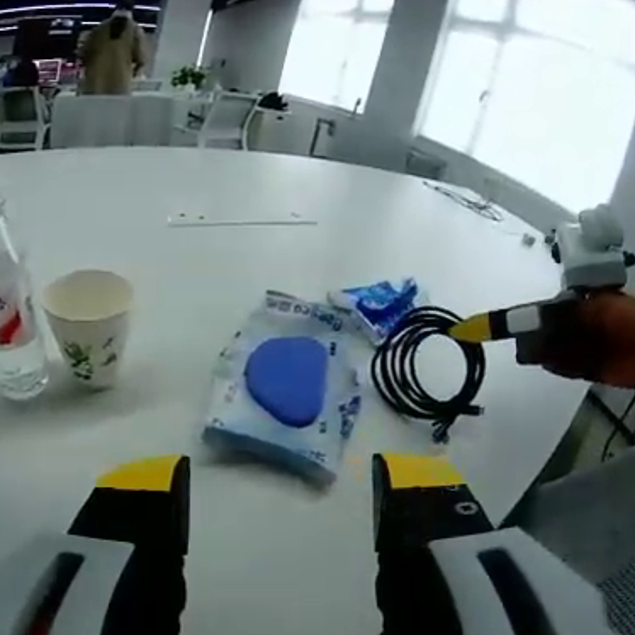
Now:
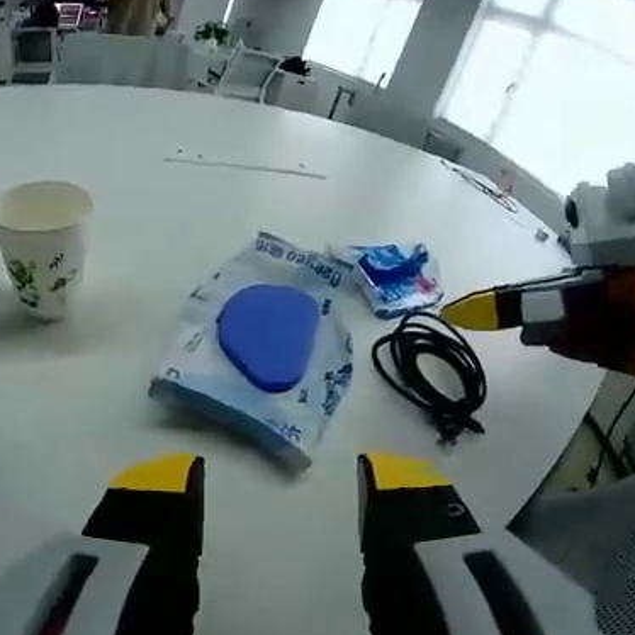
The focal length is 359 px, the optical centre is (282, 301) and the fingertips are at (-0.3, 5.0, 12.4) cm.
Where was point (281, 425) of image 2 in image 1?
[309, 451]
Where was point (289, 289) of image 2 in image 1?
[300, 338]
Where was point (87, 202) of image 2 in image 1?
[127, 288]
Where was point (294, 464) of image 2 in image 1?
[322, 481]
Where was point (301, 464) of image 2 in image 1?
[327, 480]
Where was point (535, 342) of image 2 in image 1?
[527, 361]
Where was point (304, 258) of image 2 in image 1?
[309, 309]
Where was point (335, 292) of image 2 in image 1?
[339, 335]
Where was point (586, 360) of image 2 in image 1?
[569, 375]
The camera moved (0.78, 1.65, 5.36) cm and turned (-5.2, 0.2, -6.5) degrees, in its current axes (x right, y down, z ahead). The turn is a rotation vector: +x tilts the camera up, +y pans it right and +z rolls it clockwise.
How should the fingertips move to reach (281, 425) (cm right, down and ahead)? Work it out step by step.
Match in image 1: (309, 451)
Lens distortion: small
With the camera's turn undone = (309, 451) rotated by (5.2, -0.2, 6.5) degrees = (292, 416)
Shift in x = 292 − 281 = 11 px
Pixels from centre = 292 − 282 = 10 px
Depth = (focal length × move right − pixels from centre × move ahead) / shift = (359 × 0.78 − 10 × 5.36) / 11 = (280.02 − 53.6) / 11 = 226.42 / 11 = 20.6 cm
Right of the camera ≈ 0.0 cm
Down from the camera ≈ 7.4 cm
Offset = (right, down, depth) − fingertips = (0.0, 7.4, 20.6) − (-0.3, 5.0, 12.4) = (0.3, 2.4, 8.2) cm
Between the fingers? no
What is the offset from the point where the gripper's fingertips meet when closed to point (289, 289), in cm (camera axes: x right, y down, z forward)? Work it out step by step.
Match in image 1: (300, 338)
Lens distortion: small
With the camera's turn undone = (300, 338) rotated by (5.2, -0.2, 6.5) degrees = (296, 307)
Shift in y = 307 − 289 = 18 px
Pixels from centre = 307 − 301 = 6 px
Depth = (focal length × move down − pixels from centre × move ahead) / shift = (359 × 1.65 − 6 × 5.36) / 18 = (592.35 − 32.16) / 18 = 560.19 / 18 = 31.1 cm
Right of the camera = (x − centre x) × depth / focal length = (289 − 282) × 31.1 / 359 = 0.6 cm
Down from the camera = (y − centre y) × depth / focal length = (289 − 301) × 31.1 / 359 = -1.0 cm
Offset = (right, down, depth) − fingertips = (0.6, -1.0, 31.1) − (-0.3, 5.0, 12.4) = (0.9, -6.0, 18.7) cm
Between the fingers? no
